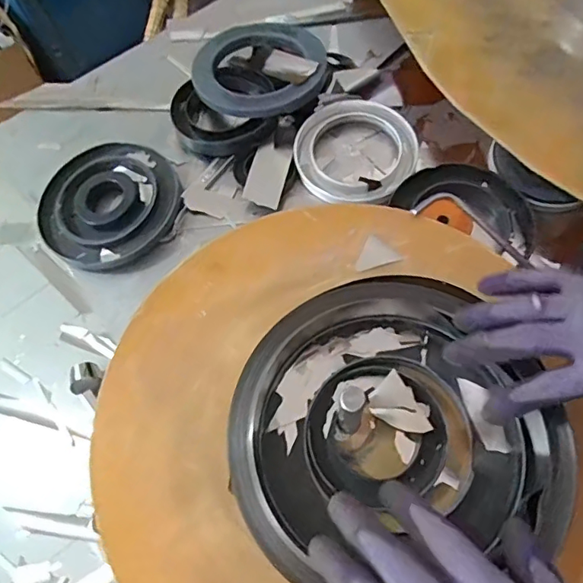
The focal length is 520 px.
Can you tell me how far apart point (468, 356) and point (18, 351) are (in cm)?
128.7

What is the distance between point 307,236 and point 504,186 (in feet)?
0.724

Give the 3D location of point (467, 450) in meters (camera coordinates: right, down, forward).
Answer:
(0.133, 0.120, 0.395)

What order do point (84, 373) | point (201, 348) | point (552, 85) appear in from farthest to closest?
point (84, 373) > point (552, 85) > point (201, 348)

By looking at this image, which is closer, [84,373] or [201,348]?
[201,348]

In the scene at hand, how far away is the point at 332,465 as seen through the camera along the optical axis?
392mm

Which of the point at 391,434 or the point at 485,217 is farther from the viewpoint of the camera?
the point at 485,217

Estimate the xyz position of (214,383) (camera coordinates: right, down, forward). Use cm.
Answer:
(-6.5, 7.7, 44.0)

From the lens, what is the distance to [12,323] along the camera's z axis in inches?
53.97

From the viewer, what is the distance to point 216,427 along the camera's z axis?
42.1 cm

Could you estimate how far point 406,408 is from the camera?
40.5cm

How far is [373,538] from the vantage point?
28.6cm

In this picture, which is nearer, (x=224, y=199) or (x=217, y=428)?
(x=217, y=428)

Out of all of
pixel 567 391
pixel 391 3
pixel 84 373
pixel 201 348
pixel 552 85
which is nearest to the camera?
pixel 567 391

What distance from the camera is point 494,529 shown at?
37.3cm

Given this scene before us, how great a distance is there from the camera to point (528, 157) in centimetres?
50.3

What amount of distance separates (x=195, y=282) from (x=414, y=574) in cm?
30.3

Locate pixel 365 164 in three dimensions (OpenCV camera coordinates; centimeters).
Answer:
(8.2, -14.1, 57.9)

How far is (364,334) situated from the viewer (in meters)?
0.438

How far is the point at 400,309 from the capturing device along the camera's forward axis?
0.425m

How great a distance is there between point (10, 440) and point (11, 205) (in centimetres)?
63.2

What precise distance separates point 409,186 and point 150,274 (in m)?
0.289

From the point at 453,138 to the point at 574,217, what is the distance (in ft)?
0.557
